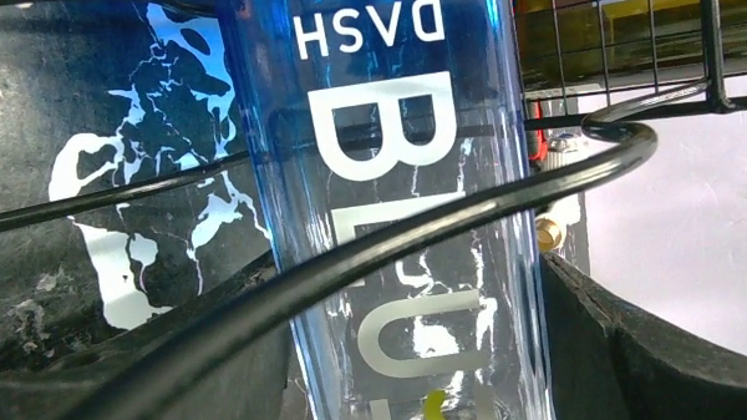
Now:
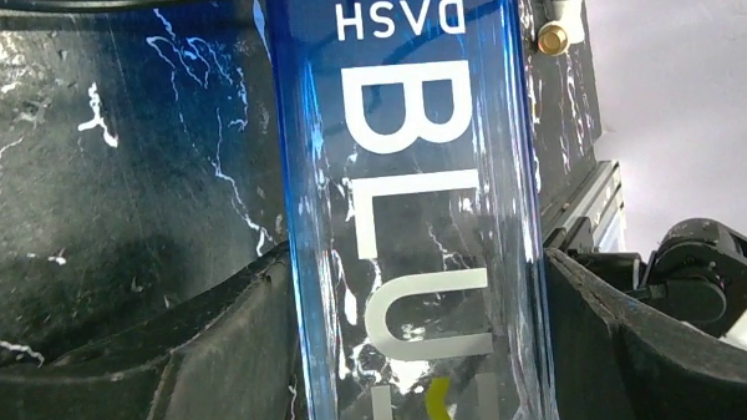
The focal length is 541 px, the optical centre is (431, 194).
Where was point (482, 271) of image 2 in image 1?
moved
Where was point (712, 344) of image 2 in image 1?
on the gripper
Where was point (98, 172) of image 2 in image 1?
out of view
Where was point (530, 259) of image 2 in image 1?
moved
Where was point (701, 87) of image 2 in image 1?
[702, 267]
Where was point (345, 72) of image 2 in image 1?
moved
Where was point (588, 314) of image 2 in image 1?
on the gripper
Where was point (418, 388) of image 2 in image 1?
moved
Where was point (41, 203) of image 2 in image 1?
out of view
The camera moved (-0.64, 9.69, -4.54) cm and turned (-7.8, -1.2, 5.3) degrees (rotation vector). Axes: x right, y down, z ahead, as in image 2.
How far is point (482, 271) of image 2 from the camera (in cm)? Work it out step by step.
Same point in image 1: it moved, so can't triangulate
Depth ≈ 12.4 cm
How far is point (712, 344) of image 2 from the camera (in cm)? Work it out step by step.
Same point in image 1: it moves with the camera, so can't triangulate
Depth ≈ 8.3 cm
